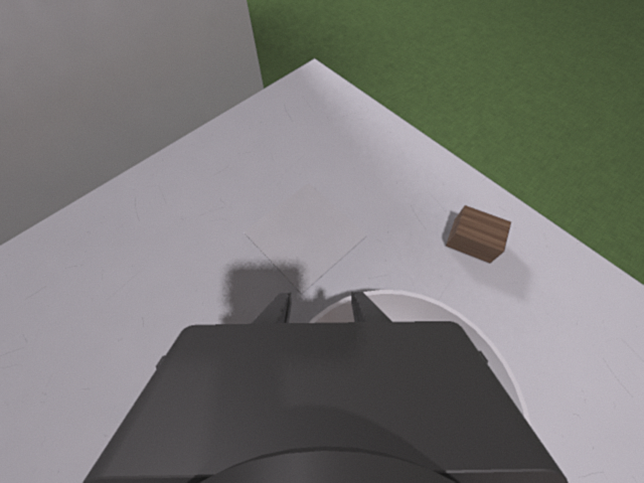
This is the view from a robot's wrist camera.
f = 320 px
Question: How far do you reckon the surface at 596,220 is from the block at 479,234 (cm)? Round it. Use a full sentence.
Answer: The distance of the surface at 596,220 from the block at 479,234 is about 120 cm.

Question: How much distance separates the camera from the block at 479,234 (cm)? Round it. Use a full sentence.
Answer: The depth of the block at 479,234 is 28 cm.

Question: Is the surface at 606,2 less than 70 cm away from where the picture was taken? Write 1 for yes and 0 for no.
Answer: 0

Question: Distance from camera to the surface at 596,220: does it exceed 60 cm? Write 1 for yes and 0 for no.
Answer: 1

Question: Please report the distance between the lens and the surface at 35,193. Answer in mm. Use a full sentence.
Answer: Along the camera's viewing axis, the surface at 35,193 is 458 mm out.

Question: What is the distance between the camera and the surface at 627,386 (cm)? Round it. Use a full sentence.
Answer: Looking through the camera, the surface at 627,386 is about 25 cm away.

